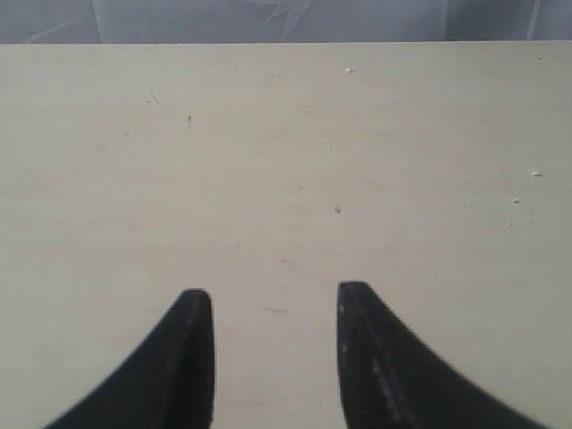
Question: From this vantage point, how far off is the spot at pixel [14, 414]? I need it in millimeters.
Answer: 286 millimeters.

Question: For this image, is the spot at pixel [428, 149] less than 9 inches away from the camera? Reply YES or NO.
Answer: NO.

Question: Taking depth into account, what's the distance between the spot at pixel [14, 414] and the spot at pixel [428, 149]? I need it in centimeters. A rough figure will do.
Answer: 34 centimeters.

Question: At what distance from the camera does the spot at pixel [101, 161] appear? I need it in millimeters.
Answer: 454 millimeters.

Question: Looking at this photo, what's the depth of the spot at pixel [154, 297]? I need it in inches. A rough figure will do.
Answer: 14 inches.

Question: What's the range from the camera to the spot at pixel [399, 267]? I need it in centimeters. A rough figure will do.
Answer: 36 centimeters.

